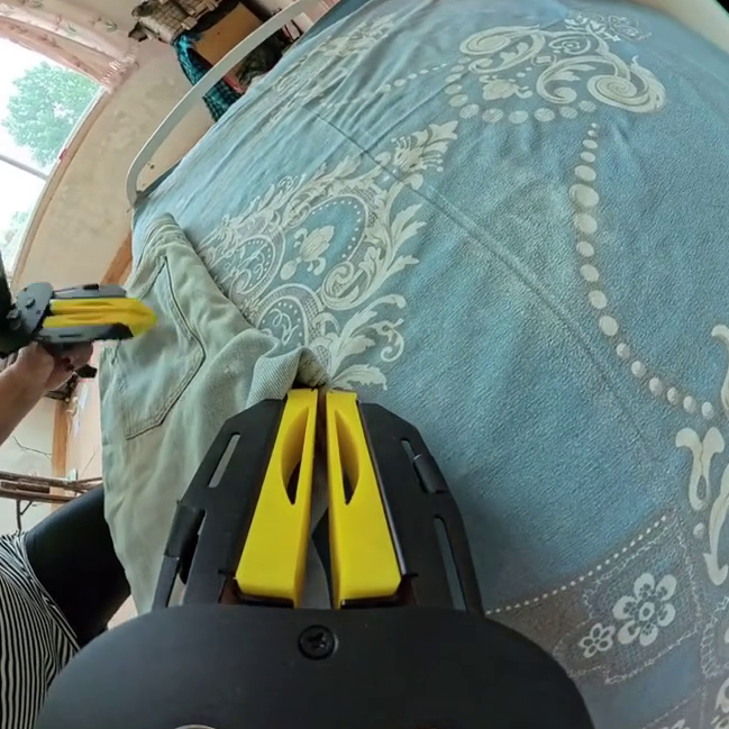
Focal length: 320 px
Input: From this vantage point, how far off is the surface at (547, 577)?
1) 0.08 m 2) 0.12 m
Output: 2
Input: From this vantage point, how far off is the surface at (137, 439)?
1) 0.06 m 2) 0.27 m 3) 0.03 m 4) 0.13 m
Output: 2
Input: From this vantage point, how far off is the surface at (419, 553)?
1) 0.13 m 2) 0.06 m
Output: 2
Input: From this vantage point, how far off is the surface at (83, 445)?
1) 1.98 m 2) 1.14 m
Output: 1
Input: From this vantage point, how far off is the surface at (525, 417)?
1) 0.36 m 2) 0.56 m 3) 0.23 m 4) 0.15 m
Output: 4
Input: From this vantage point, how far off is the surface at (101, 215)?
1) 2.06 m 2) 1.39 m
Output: 1
